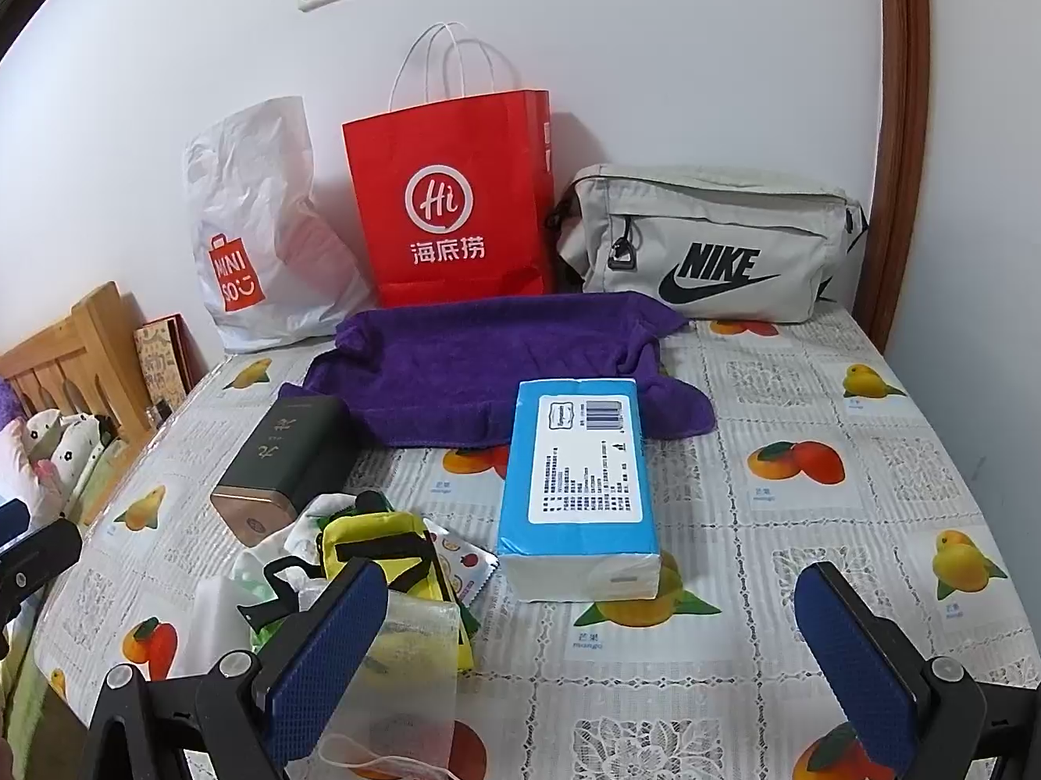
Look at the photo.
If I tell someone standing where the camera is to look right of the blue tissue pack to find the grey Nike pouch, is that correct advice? yes
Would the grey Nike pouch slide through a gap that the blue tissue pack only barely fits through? no
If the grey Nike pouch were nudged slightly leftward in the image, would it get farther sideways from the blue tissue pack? no
